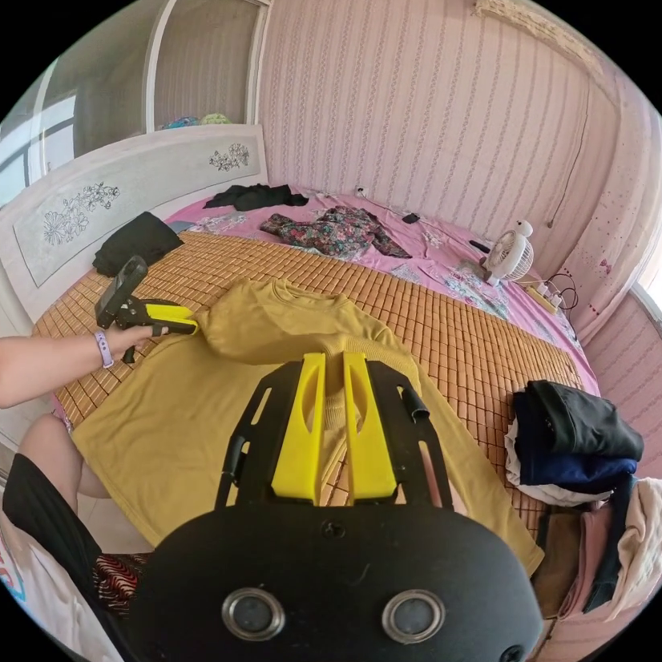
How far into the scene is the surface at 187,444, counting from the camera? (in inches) The depth of the surface at 187,444 is 10.7 in.
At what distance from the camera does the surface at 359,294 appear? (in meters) From where the picture was taken, the surface at 359,294 is about 0.601 m away.
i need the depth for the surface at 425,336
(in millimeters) The range from the camera to the surface at 425,336 is 510 mm.
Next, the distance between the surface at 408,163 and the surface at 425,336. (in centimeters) Straight-line distance, the surface at 408,163 to the surface at 425,336: 142.9 cm.
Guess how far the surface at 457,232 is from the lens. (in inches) The surface at 457,232 sits 48.7 in from the camera.
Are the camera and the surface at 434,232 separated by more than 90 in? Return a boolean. false
